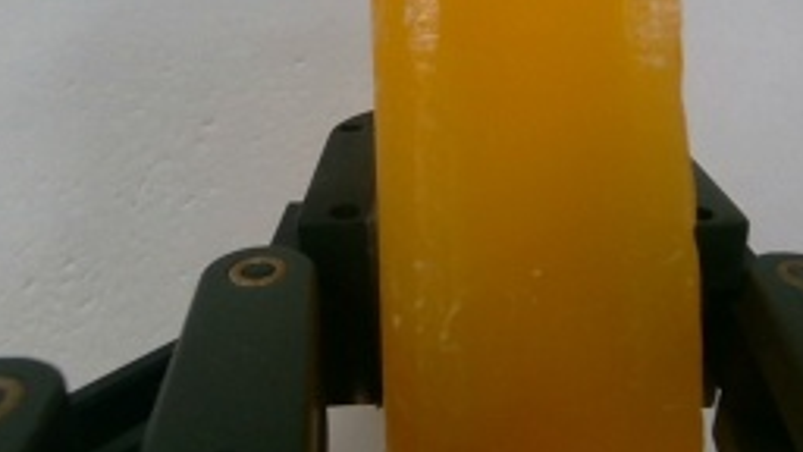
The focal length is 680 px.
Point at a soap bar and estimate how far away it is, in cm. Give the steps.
Position in the image: (537, 258)
Edges: (380, 189), (688, 180)
Apparent span = √((688 − 380)² + (189 − 180)²) = 308 px
Physical span ≈ 3.4 cm
Depth = focal length × physical span / apparent span = 680 × 3.4 / 308 = 7.5 cm
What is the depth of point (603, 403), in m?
0.07
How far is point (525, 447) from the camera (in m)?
0.07
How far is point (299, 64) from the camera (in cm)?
15.2
